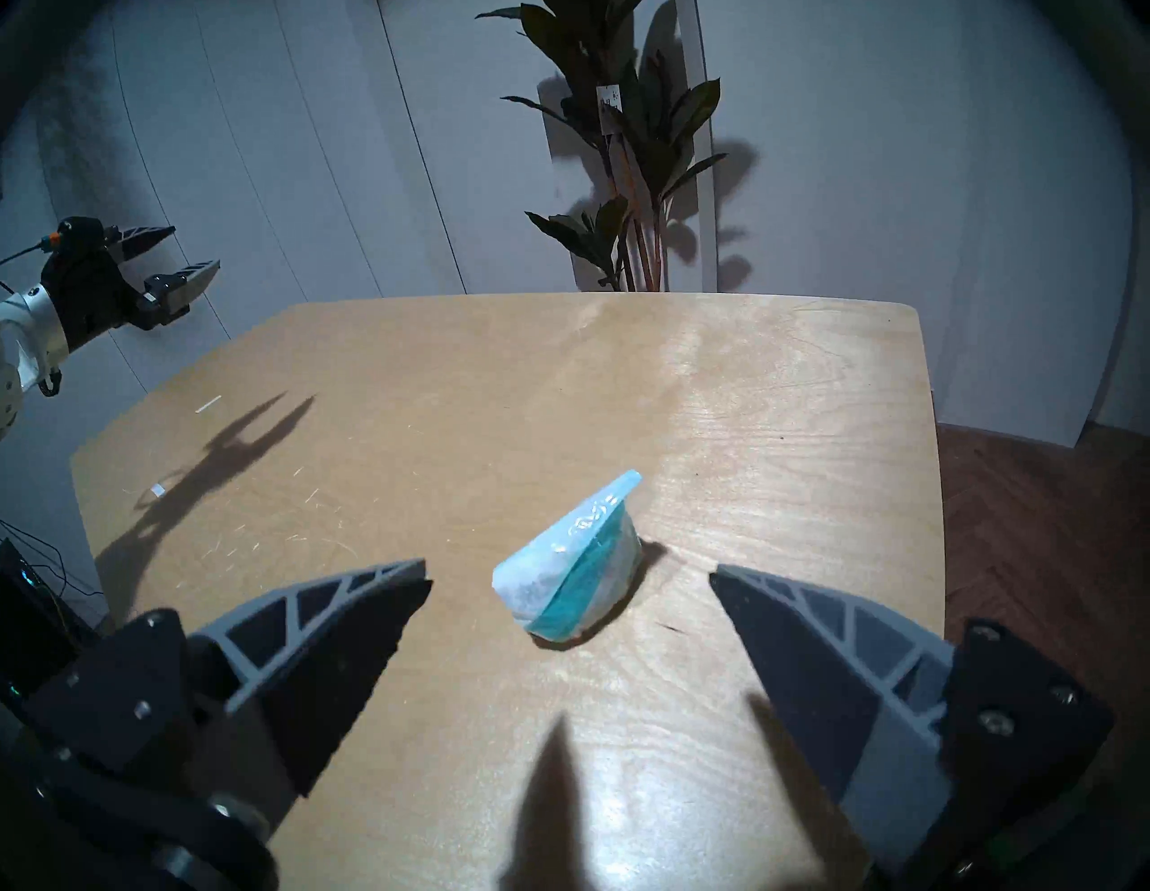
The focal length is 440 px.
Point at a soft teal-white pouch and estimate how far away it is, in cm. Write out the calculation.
Location: (572, 573)
Opposite edges: (514, 618), (634, 529)
Size in pixels = sqrt((634 - 514)^2 + (618 - 529)^2) = 149 px
Real size ≈ 6.8 cm
Depth = focal length * real size / size in pixels = 440 * 6.8 / 149 = 20.1 cm
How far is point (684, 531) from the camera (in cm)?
24.2
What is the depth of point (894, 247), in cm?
120.8
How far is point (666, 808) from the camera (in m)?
0.143
